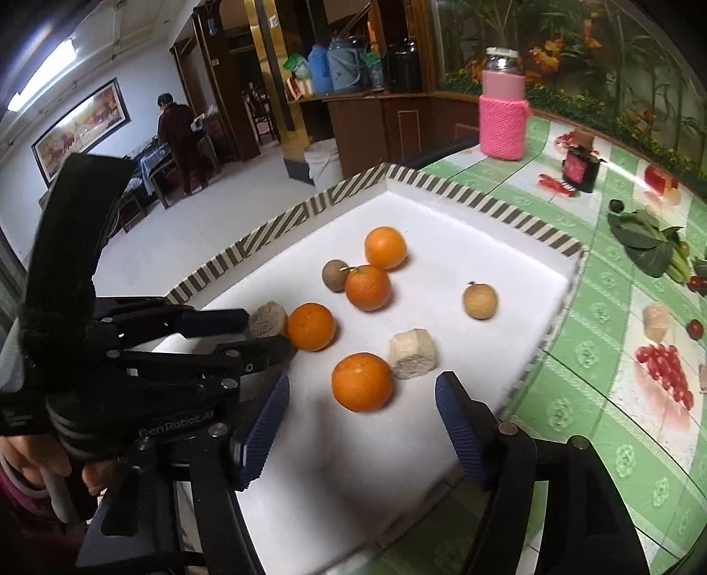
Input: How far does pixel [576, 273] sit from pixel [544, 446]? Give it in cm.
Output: Approximately 13.8 centimetres.
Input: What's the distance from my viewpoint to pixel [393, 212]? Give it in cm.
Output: Around 26.6 centimetres.
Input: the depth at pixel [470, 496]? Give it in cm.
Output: Around 10.6 centimetres.
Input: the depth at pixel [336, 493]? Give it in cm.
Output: About 11.7 centimetres from the camera.
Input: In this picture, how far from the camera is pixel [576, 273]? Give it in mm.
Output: Roughly 145 millimetres.
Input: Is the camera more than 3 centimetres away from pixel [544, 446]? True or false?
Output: true
